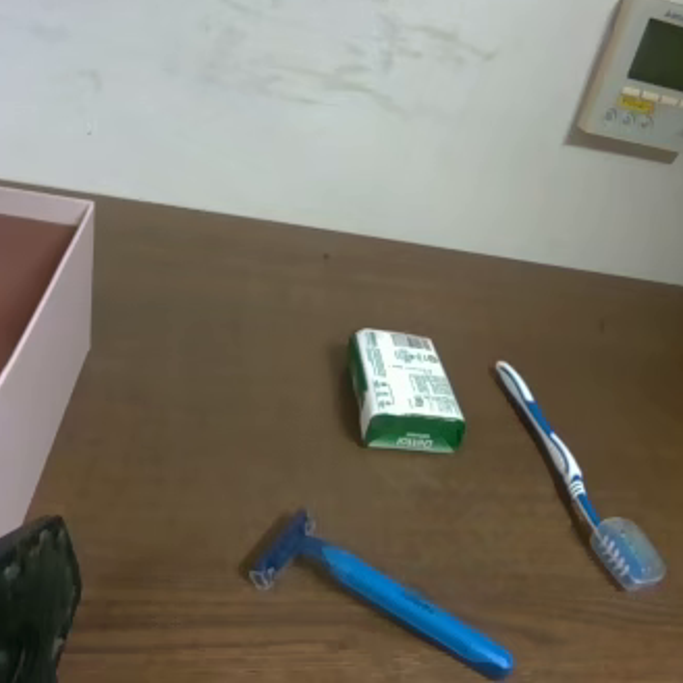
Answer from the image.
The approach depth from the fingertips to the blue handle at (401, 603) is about 0.134m.
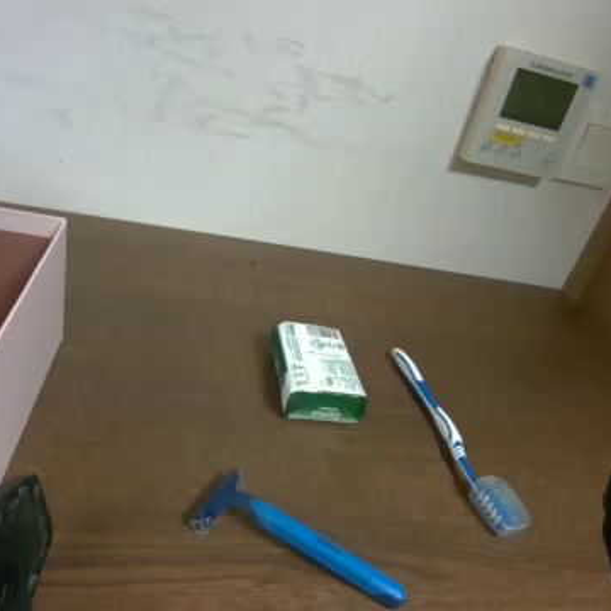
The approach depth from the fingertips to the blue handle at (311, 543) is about 0.135m.
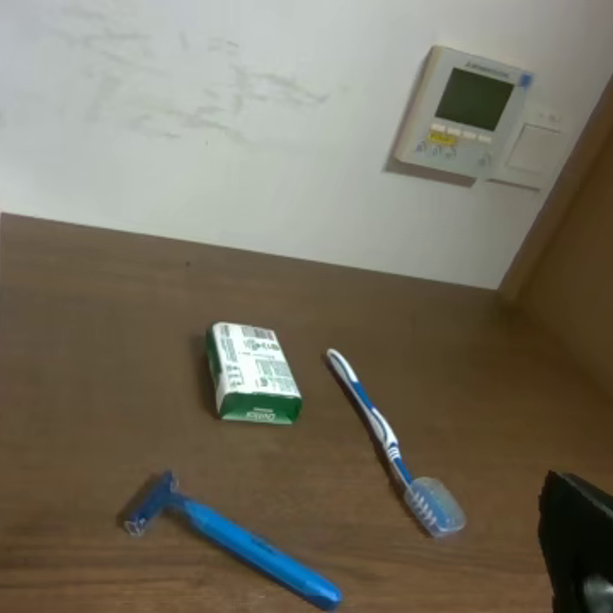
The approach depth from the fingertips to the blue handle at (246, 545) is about 0.135m.
